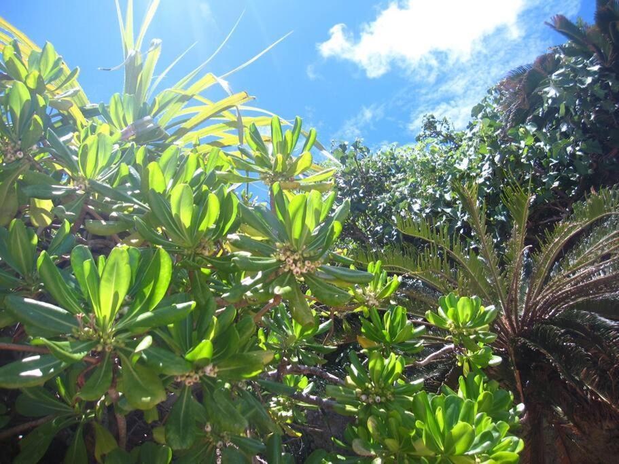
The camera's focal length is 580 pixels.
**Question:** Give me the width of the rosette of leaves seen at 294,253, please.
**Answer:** 23.1 cm

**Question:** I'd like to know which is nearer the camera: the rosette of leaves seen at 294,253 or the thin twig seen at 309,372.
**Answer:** The rosette of leaves

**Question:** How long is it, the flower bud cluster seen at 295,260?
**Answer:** 7.2 cm

